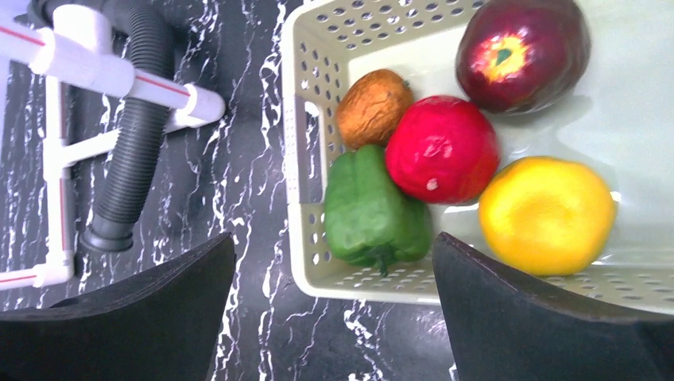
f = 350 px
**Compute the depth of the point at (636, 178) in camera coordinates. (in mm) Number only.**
216

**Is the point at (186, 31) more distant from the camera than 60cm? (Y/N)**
N

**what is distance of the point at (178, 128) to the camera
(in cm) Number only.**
41.6

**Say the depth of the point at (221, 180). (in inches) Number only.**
15.8

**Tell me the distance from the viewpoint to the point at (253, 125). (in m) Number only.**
0.379

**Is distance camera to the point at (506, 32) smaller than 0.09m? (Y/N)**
N

